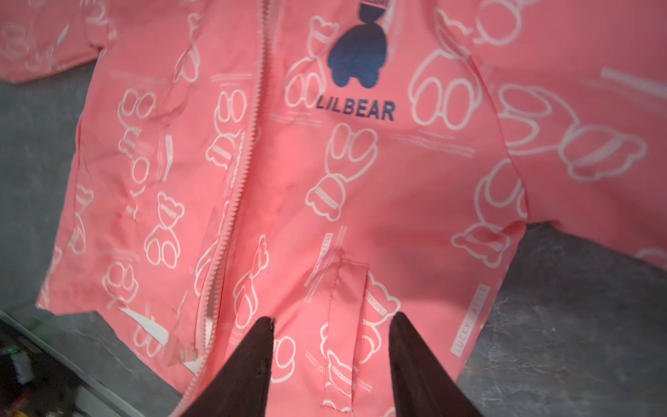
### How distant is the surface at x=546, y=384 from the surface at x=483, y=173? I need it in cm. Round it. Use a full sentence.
The Euclidean distance from the surface at x=483, y=173 to the surface at x=546, y=384 measures 13 cm.

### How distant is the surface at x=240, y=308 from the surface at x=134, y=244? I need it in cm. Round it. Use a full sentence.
The Euclidean distance from the surface at x=134, y=244 to the surface at x=240, y=308 measures 13 cm.

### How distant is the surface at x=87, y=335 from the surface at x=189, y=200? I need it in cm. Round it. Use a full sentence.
The Euclidean distance from the surface at x=189, y=200 to the surface at x=87, y=335 measures 21 cm.

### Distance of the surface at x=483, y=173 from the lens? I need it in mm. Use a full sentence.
Looking through the camera, the surface at x=483, y=173 is about 142 mm away.

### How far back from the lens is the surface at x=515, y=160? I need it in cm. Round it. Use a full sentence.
The range from the camera to the surface at x=515, y=160 is 14 cm.

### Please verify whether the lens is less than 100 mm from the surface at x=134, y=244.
No

